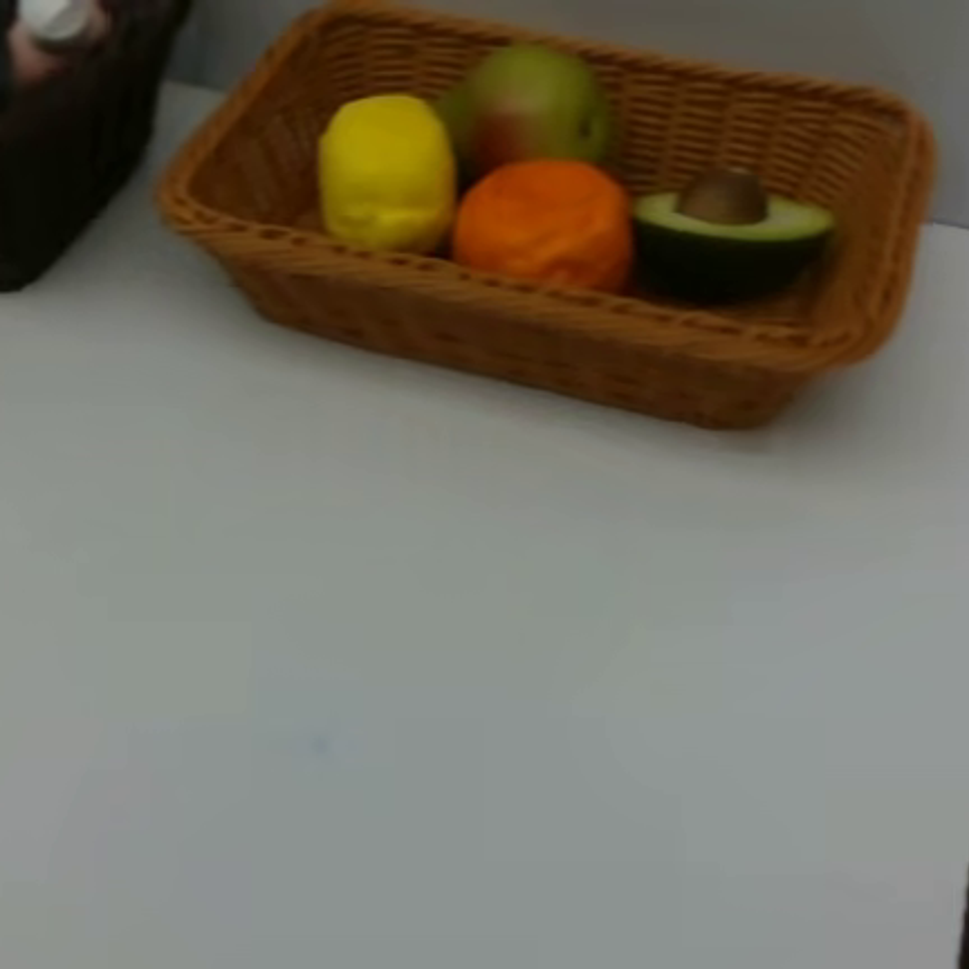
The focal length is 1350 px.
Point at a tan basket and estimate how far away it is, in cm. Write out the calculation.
Location: (575, 357)
Edges: (184, 145), (909, 281)
Apparent span = √((909 - 184)² + (281 - 145)²) = 738 px
True span ≈ 29.3 cm
Depth = focal length · true span / apparent span = 1350 · 29.3 / 738 = 53.6 cm
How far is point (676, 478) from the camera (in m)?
0.536
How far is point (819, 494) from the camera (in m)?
0.530
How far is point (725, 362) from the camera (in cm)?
49.0
